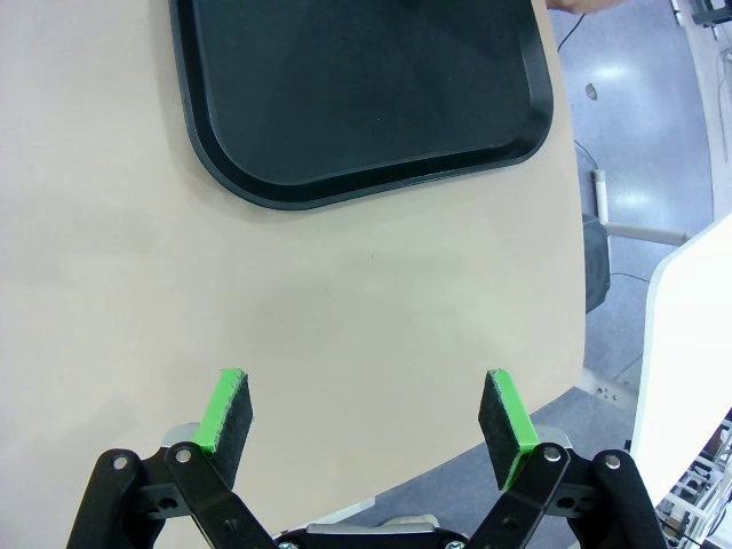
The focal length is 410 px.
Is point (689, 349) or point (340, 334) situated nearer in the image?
point (340, 334)

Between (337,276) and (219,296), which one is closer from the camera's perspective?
(219,296)

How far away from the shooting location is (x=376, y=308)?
0.27 meters

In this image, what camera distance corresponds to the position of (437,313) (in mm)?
293

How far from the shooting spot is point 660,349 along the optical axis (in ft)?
1.60

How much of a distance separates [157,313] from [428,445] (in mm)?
227

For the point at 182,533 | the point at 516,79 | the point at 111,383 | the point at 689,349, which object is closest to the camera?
the point at 111,383

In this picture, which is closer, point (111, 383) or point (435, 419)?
point (111, 383)

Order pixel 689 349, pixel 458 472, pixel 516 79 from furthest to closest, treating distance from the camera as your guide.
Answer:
pixel 458 472 > pixel 689 349 > pixel 516 79

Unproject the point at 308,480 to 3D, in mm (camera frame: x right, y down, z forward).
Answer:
(-43, 144, 278)

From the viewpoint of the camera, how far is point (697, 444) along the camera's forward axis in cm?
70.6

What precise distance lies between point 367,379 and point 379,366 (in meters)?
0.01

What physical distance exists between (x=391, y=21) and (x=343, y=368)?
9.26 inches

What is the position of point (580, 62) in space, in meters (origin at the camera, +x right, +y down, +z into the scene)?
(0.871, -0.907, 1.358)

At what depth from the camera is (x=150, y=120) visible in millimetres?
195

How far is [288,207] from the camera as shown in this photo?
0.736 ft

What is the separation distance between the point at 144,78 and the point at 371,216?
16.3 cm

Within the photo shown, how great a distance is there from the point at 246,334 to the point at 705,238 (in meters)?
0.69

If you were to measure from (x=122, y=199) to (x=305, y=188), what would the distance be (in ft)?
0.35

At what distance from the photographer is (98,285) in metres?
0.20

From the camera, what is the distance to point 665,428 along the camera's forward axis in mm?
562

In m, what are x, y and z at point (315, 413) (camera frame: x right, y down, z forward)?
(-0.035, 0.088, 0.270)

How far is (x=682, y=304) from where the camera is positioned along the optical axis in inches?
19.60
